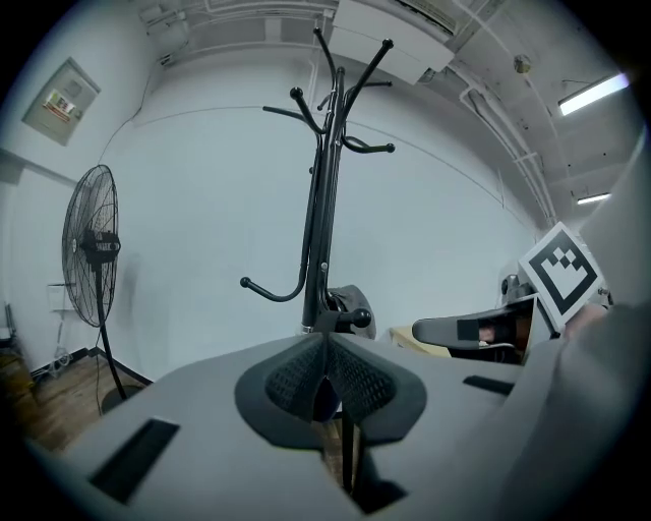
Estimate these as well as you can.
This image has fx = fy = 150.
Input: Distance of point x=280, y=285 from the lens (meters)? Leave out the unit.
Output: 0.823
Input: Distance from camera: which is greater, the pole at x=323, y=205 or point x=382, y=205?
Output: point x=382, y=205
Input: Between point x=320, y=153 and point x=405, y=176, which is at greater depth?
Output: point x=405, y=176
Input: Which is the far one, point x=329, y=123 or point x=233, y=306?
Output: point x=233, y=306
Input: Please report the distance between the lens and point x=340, y=189. I need it in meters. Leave out the unit.
Output: 0.927
Input: Say how far point x=233, y=306 is from the pole at x=323, y=205. I need it in meters. Leave out the unit.
Output: 0.799
